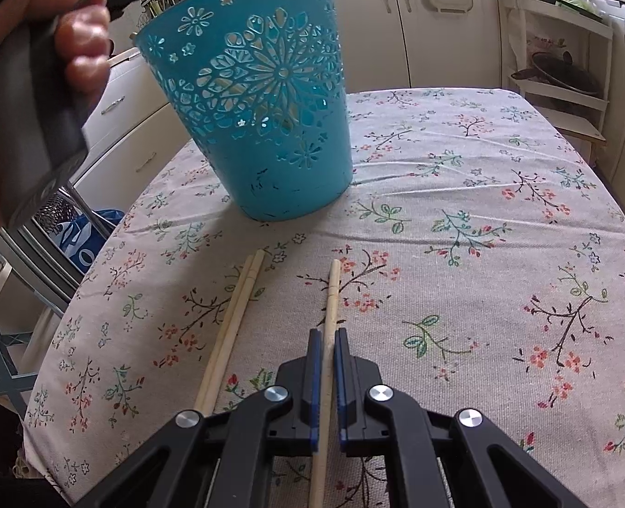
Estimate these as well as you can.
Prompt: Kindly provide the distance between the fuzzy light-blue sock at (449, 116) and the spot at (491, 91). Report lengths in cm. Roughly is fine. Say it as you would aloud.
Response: Fuzzy light-blue sock not visible

Prompt: Give the pixel coordinates of a blue basket.
Response: (257, 99)

Prompt: Point to a desk.
Response: (488, 237)

